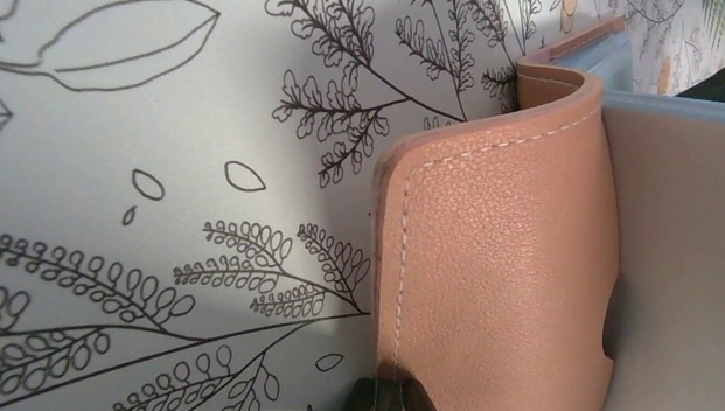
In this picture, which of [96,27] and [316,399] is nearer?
[96,27]

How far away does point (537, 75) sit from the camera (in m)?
0.12

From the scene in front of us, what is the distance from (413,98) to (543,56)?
0.06 m

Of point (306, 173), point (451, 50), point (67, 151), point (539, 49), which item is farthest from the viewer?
point (539, 49)

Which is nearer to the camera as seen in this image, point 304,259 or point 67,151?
point 67,151

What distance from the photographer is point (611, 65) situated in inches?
6.38

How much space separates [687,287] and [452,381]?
59 mm

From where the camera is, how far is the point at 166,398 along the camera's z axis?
6.4 cm

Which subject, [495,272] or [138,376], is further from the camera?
[495,272]

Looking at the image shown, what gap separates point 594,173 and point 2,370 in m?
0.11

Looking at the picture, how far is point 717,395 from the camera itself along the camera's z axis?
4.27 inches

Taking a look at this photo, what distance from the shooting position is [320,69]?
75 mm

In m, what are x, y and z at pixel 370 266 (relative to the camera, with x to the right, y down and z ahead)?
(0.002, 0.011, 0.091)

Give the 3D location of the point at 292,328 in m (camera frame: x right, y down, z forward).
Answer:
(-0.011, 0.019, 0.079)

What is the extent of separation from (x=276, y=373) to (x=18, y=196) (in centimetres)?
4.4

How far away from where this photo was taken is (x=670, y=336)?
0.382 feet

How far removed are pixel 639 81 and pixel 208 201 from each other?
0.20 meters

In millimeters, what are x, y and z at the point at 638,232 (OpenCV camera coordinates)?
(64, 6, 115)

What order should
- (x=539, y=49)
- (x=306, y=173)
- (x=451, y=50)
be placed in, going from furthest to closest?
(x=539, y=49) > (x=451, y=50) > (x=306, y=173)

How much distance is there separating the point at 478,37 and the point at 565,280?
0.183ft

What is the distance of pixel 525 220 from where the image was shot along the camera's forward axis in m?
0.10

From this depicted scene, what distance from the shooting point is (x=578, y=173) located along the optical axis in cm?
10.3

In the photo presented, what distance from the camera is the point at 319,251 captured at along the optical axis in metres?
0.08
